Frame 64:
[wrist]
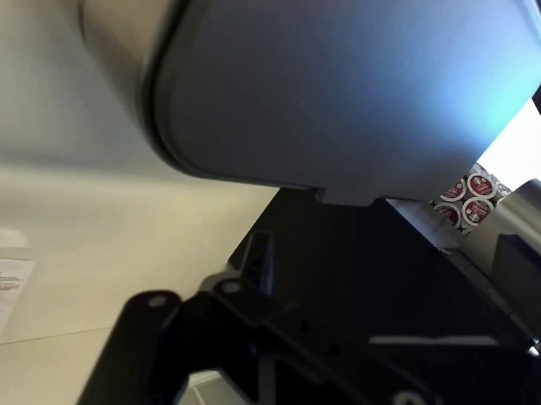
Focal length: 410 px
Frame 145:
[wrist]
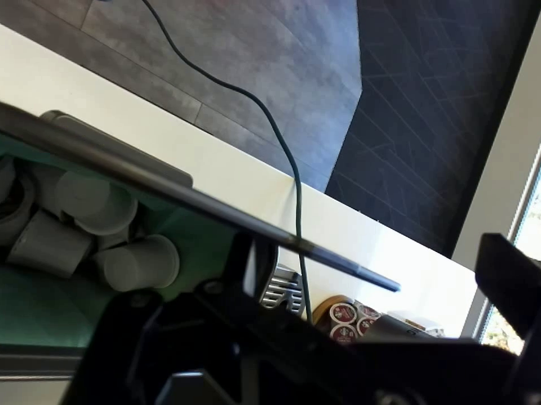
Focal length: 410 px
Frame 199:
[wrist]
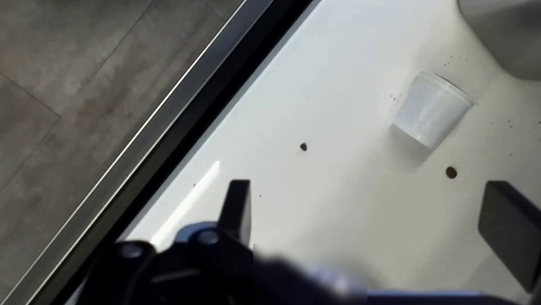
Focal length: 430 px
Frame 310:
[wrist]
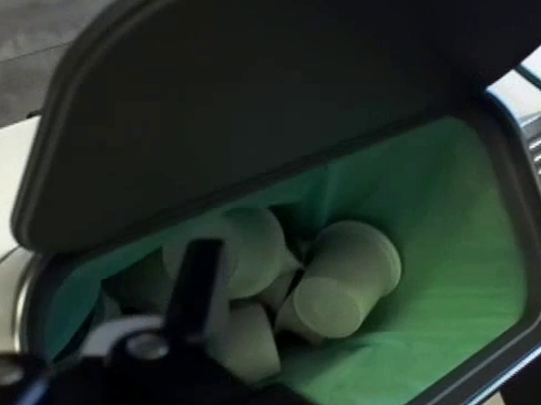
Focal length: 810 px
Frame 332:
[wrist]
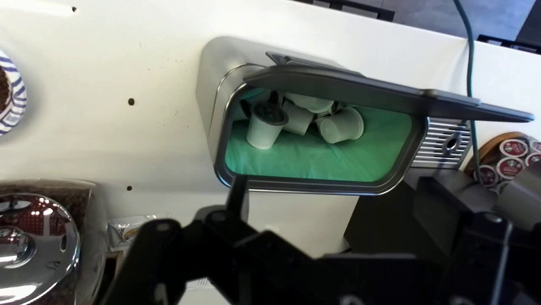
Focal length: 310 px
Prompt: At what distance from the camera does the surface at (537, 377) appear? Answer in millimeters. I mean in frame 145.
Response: Roughly 72 mm.

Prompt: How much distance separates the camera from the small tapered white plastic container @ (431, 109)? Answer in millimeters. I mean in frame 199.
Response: That's 300 mm.

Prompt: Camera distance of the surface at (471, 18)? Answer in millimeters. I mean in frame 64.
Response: 162 mm, roughly.

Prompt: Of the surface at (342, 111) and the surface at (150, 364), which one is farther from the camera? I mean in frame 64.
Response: The surface at (342, 111), I'd say.

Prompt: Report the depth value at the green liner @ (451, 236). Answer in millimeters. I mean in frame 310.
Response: It's about 389 mm away.

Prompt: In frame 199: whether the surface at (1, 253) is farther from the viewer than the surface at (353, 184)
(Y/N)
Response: Y

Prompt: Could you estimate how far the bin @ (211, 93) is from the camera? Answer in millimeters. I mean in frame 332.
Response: Somewhere near 332 mm.

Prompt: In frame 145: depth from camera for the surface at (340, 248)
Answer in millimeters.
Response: I'd estimate 783 mm.

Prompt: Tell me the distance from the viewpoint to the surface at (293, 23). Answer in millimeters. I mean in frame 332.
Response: It's 466 mm away.

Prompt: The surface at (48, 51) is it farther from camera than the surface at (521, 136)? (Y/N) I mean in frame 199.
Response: Y

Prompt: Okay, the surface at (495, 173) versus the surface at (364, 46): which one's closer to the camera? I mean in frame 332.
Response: The surface at (364, 46), I think.

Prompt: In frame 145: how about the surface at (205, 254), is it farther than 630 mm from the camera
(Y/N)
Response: N

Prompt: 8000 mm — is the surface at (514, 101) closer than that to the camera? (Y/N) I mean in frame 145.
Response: Y

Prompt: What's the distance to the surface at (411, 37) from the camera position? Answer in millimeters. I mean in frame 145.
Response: Estimated at 2384 mm.

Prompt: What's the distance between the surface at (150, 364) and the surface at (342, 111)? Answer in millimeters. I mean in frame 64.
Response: Around 112 mm.

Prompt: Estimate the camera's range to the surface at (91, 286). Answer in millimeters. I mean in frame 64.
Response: Roughly 484 mm from the viewpoint.

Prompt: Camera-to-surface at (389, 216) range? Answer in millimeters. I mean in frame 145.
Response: Depth: 2767 mm.

